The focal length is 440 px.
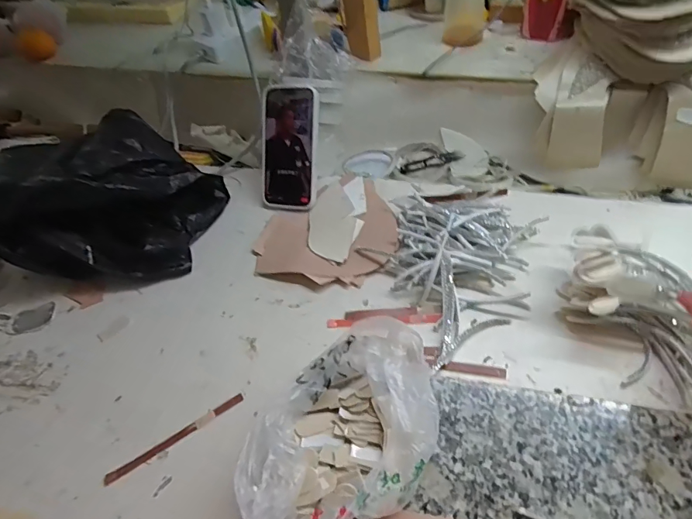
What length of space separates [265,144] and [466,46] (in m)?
0.37

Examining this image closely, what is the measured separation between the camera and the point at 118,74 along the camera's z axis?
851 mm

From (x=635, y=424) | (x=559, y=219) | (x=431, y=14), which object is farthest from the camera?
(x=431, y=14)

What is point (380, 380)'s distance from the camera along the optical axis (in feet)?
1.20

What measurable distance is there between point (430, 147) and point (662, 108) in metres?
0.32

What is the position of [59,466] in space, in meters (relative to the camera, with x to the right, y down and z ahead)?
(-0.276, 0.201, 0.455)

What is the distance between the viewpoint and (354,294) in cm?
53.7

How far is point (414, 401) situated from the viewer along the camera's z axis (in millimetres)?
346

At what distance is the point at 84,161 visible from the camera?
637 mm

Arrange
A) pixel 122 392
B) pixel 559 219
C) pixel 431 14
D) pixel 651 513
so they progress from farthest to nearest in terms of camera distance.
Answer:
1. pixel 431 14
2. pixel 559 219
3. pixel 122 392
4. pixel 651 513

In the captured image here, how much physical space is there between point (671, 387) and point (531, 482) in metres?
0.18

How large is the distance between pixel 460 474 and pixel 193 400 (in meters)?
0.28

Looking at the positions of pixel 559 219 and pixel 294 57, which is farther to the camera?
pixel 294 57

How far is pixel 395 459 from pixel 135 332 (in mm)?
365

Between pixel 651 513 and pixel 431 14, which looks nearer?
pixel 651 513

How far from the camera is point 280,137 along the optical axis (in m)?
0.64

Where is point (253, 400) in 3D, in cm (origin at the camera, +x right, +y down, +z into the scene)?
(-9.4, 14.6, 46.7)

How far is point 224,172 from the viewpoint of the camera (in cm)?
71.5

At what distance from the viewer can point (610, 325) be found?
1.485 feet

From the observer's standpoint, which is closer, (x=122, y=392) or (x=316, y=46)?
(x=122, y=392)

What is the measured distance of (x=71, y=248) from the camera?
1.984 ft

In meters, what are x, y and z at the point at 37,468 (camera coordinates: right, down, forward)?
(-0.298, 0.204, 0.459)

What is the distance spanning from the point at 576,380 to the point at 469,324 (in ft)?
0.39
